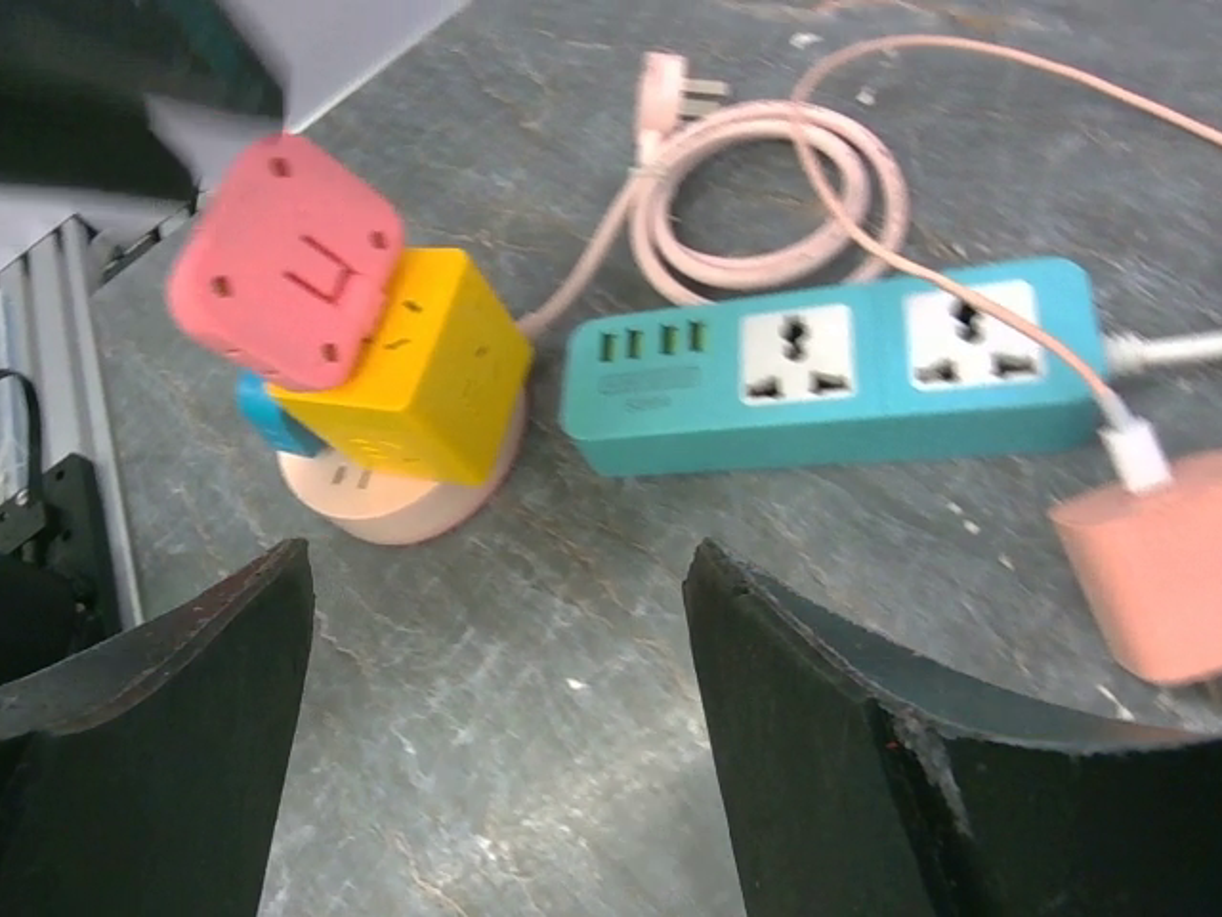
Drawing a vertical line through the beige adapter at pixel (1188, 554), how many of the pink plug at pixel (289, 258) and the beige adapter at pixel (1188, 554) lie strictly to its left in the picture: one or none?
one
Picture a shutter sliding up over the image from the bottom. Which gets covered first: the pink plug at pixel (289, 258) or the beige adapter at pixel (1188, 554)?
the beige adapter
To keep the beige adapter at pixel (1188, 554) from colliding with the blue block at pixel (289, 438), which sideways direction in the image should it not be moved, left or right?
left
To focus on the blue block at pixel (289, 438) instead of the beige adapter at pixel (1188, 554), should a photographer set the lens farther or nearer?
farther
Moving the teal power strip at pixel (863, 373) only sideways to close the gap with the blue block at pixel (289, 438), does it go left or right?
left
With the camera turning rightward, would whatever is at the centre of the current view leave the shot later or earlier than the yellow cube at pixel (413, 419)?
later
